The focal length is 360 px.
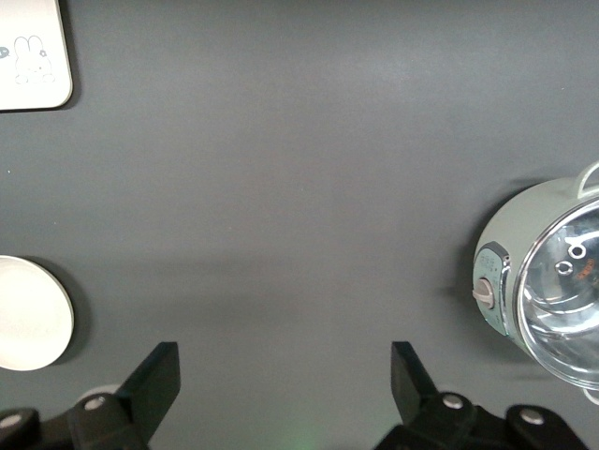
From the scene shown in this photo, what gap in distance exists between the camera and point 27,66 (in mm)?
521

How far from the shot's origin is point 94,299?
0.595 metres

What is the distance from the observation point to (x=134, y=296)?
591 mm

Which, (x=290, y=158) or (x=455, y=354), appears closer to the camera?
(x=290, y=158)

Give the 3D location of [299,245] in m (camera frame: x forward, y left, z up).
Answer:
(0.558, 0.003, -0.029)

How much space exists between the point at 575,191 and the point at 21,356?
85.3 cm

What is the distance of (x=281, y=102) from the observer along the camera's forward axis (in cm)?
51.6

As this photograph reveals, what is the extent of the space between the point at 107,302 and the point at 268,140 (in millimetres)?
377

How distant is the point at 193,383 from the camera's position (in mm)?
619

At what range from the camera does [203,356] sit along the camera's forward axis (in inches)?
23.90

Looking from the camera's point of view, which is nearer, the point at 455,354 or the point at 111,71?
the point at 111,71

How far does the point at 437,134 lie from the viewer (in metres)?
0.514

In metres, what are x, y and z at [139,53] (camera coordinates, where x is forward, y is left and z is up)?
(0.513, 0.231, 0.246)

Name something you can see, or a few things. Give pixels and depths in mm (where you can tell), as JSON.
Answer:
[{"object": "plate", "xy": [29, 315], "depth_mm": 599}, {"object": "glass lid", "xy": [553, 280]}]

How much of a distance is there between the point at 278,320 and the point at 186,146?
0.999 feet

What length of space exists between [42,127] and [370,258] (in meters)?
0.535

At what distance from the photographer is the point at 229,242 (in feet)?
1.847

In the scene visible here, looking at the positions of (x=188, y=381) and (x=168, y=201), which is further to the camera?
(x=188, y=381)
